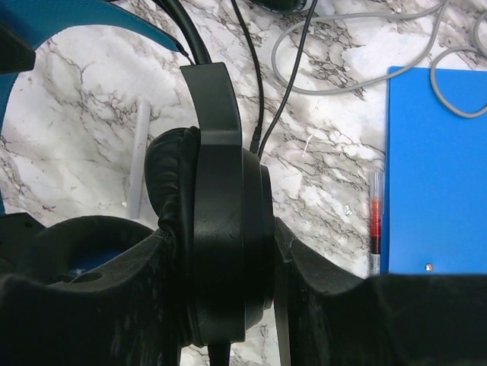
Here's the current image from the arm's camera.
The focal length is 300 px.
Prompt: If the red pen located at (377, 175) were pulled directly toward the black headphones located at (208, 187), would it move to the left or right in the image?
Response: left

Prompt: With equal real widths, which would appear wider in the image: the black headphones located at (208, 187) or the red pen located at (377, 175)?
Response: the black headphones

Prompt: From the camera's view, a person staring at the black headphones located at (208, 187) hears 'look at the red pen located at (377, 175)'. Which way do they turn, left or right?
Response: right

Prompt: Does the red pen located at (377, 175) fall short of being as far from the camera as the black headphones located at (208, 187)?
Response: no

